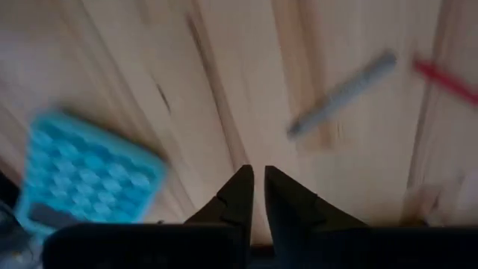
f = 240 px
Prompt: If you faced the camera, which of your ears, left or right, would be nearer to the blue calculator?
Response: right

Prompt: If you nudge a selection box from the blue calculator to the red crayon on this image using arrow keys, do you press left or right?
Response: right

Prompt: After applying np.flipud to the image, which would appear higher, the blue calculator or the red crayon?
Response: the blue calculator

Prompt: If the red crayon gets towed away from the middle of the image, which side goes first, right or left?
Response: right

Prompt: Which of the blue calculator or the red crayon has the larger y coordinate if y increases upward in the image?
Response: the red crayon

